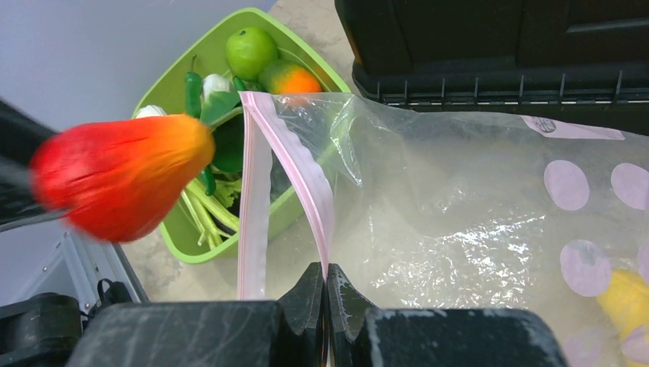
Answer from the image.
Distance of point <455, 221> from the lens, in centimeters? Around 33 centimeters.
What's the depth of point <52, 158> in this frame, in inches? The camera is 6 inches from point <52, 158>.
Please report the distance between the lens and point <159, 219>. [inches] The depth is 7 inches.
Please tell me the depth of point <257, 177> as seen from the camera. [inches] Somewhere near 6 inches.
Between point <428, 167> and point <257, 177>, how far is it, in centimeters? Just about 23 centimeters.
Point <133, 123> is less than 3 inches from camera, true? no
